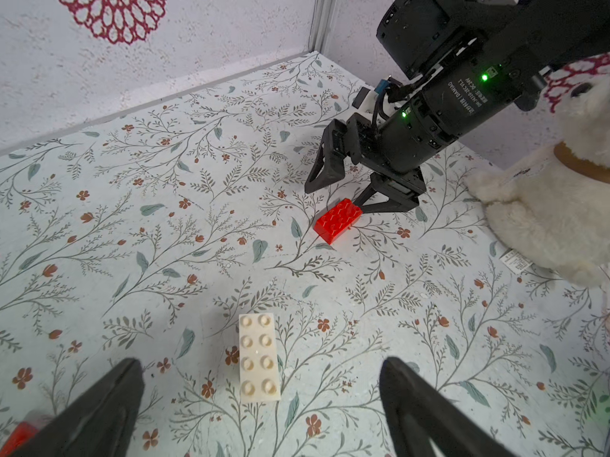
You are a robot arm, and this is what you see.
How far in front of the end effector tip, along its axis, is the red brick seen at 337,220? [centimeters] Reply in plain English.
Along the tool axis, the red brick seen at 337,220 sits beyond the tool tip by 24.8 centimeters.

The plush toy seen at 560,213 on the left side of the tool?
No.

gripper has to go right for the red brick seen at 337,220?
Yes.

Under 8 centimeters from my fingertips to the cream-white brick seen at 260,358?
No.

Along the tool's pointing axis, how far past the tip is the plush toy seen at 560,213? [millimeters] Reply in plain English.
The fingertips would draw level with the plush toy seen at 560,213 after a forward move of 232 millimeters.

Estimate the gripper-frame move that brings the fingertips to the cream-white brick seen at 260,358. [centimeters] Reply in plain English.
The hand-frame displacement from the fingertips to the cream-white brick seen at 260,358 is 0.7 centimeters left, 9.8 centimeters down and 8.0 centimeters forward.

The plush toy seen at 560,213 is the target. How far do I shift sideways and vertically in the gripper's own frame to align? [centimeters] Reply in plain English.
To center the plush toy seen at 560,213 on the tool axis, the gripper moves 36.8 centimeters right and 4.3 centimeters down.

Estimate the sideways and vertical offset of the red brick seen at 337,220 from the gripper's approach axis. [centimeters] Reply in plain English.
The sideways and vertical offset from the gripper's axis to the red brick seen at 337,220 is 9.3 centimeters right and 5.9 centimeters down.

